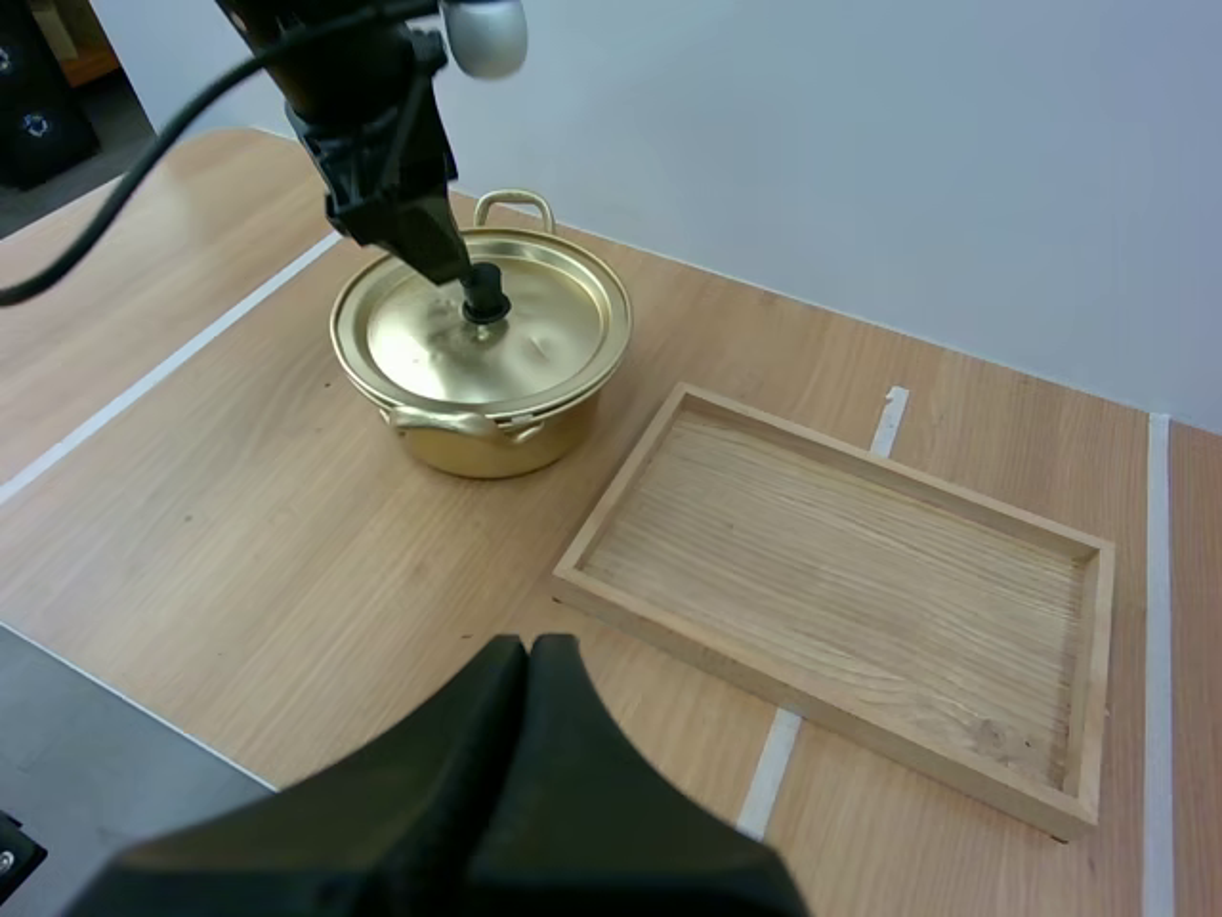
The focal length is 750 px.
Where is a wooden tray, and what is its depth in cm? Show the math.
Location: (888, 602)
Edge pixels: (621, 471), (1104, 700)
Size in pixels = sqrt((1104 - 621)^2 + (700 - 471)^2) = 535 px
True size ≈ 25.9 cm
Distance = focal length * true size / size in pixels = 750 * 25.9 / 535 = 36.3 cm
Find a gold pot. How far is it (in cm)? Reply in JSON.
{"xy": [493, 400], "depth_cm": 38.0}
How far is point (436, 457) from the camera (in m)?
0.42
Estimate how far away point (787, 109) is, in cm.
46.7
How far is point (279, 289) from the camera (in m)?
0.55
